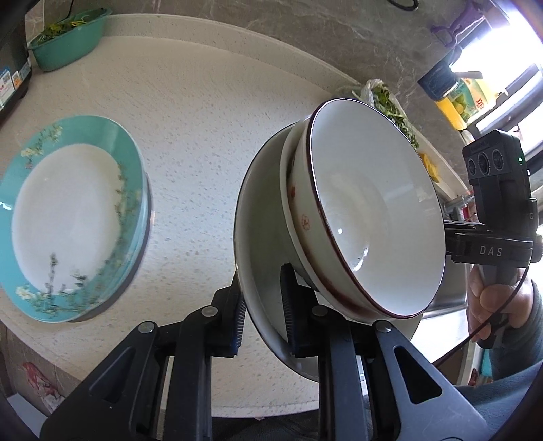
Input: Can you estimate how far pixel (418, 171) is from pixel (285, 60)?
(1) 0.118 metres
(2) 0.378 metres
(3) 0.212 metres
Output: (2) 0.378 metres
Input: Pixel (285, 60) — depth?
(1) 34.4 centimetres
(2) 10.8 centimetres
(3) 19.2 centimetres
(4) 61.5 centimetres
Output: (1) 34.4 centimetres
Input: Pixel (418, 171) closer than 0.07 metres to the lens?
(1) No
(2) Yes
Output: (1) No
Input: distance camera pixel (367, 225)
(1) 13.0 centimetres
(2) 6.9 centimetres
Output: (1) 13.0 centimetres
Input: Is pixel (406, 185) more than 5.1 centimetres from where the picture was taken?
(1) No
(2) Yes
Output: (2) Yes
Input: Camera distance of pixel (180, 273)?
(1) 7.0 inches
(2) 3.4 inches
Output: (1) 7.0 inches
